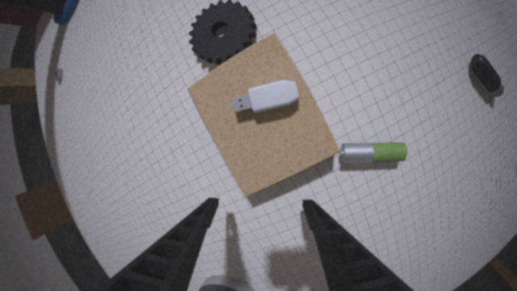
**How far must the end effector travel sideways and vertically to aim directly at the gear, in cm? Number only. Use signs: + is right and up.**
-2.4, 11.0

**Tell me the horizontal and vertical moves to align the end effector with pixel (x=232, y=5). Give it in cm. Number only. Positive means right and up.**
-2.2, 14.2

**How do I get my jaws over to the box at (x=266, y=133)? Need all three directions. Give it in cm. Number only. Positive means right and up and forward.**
0.3, 4.5, 0.7

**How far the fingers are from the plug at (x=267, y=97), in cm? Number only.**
6.8

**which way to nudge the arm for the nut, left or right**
left

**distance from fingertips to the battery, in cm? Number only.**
8.5

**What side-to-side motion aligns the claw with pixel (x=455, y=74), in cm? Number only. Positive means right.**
17.0

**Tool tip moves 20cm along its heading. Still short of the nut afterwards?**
no

